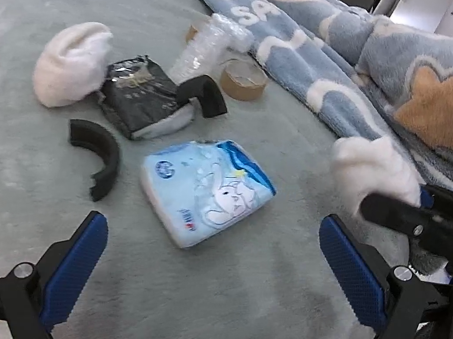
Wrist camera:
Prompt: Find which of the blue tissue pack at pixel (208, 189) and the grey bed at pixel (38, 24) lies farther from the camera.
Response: the grey bed

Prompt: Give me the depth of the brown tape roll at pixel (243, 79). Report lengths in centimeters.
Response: 25.8 cm

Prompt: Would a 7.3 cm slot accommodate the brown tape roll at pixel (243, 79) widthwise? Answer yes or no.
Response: yes

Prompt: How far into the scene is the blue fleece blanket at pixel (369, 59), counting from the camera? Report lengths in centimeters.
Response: 28.4 cm

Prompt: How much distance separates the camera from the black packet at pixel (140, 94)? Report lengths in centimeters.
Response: 18.9 cm

